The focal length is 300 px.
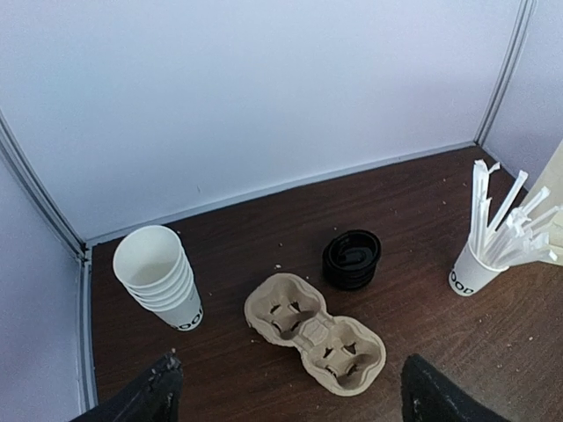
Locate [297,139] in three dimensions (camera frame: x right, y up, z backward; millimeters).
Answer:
(17, 166, -598)

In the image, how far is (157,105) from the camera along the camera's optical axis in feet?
1.43

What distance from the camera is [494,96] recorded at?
712mm

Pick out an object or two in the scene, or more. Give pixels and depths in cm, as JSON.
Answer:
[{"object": "brown pulp cup carrier", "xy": [314, 331], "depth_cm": 39.5}]

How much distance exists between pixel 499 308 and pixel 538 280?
15.3cm

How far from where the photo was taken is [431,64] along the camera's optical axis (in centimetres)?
56.8

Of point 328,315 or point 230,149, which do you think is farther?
point 230,149

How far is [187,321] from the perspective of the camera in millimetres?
404

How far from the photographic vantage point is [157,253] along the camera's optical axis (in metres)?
0.36

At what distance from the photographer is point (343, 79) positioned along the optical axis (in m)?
0.53

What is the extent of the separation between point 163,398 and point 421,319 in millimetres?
463

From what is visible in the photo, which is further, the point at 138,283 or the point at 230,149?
the point at 230,149

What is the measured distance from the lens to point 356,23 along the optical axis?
0.45 meters

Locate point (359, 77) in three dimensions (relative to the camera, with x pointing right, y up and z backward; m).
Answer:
(0.141, 0.286, -0.540)

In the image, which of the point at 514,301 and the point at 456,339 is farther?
the point at 514,301

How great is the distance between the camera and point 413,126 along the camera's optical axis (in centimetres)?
69.2

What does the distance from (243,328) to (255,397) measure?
112 millimetres

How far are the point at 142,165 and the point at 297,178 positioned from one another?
13.37 inches
